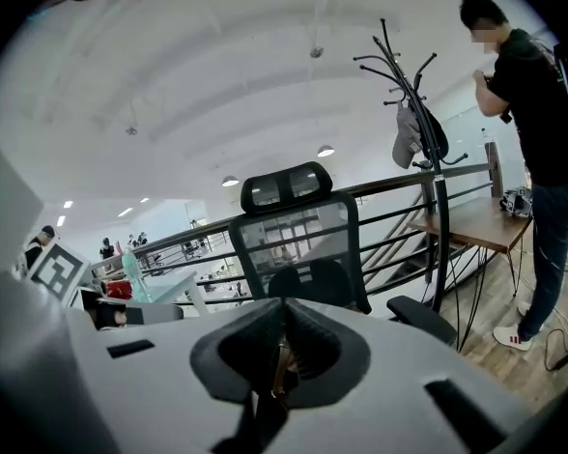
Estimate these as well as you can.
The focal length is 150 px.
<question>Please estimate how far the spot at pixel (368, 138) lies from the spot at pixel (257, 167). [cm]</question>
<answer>about 354.9 cm</answer>
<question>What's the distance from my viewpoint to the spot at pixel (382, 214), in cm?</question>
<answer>about 85.0 cm</answer>
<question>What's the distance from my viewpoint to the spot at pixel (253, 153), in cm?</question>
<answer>about 403.8 cm</answer>
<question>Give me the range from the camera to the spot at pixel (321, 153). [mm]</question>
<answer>about 3917 mm</answer>
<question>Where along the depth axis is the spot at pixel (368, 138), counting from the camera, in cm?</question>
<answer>about 361.1 cm</answer>
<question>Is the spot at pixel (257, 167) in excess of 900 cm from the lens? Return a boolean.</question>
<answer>false</answer>
